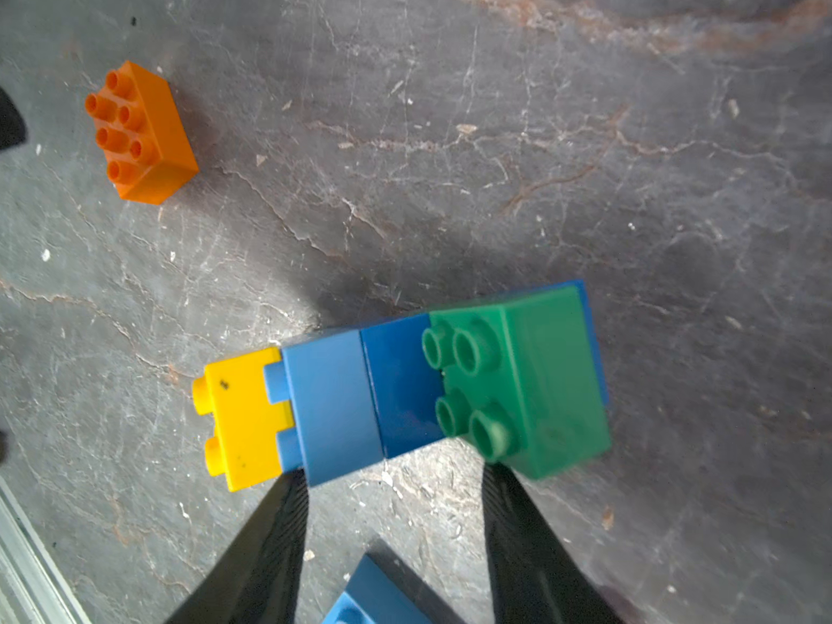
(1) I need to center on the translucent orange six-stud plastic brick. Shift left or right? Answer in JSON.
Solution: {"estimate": "left"}
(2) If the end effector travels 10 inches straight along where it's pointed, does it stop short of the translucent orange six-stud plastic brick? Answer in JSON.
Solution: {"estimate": false}
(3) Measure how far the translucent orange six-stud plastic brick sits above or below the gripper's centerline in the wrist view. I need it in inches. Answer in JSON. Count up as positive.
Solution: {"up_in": 3.0}
